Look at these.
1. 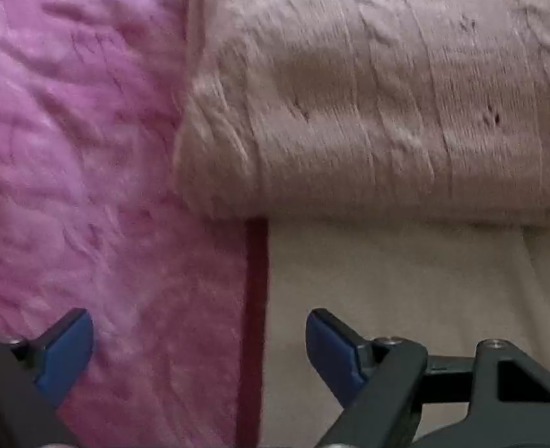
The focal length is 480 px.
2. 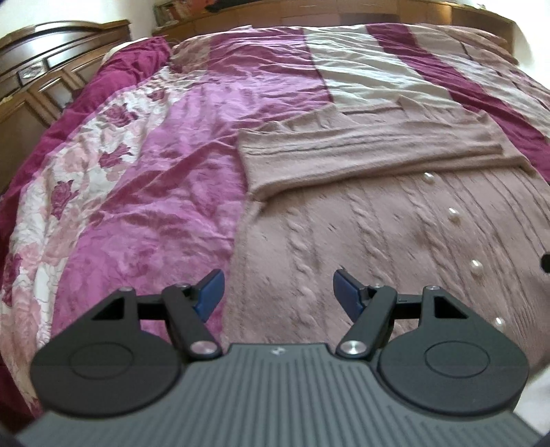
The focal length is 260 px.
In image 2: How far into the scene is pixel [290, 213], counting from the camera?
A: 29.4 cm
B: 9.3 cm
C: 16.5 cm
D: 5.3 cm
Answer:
A
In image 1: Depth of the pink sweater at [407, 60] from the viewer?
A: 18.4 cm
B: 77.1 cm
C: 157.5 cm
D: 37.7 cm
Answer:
A
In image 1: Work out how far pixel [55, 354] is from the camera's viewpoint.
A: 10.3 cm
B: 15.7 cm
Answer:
A
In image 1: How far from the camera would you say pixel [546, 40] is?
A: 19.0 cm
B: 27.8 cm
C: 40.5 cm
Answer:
A
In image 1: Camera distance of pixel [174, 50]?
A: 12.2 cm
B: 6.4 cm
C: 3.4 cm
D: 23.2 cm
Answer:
D
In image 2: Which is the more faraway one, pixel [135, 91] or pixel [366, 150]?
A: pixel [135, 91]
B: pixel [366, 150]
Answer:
A
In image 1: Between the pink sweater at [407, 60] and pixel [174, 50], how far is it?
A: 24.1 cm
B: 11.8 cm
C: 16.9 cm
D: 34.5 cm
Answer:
B
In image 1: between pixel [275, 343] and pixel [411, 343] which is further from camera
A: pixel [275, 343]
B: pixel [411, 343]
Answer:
A
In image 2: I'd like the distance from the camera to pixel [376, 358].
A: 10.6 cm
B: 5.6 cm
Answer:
B
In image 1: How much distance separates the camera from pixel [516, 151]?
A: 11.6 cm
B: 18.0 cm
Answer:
B
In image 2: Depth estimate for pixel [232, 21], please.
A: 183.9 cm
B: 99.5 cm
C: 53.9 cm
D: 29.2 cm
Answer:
A
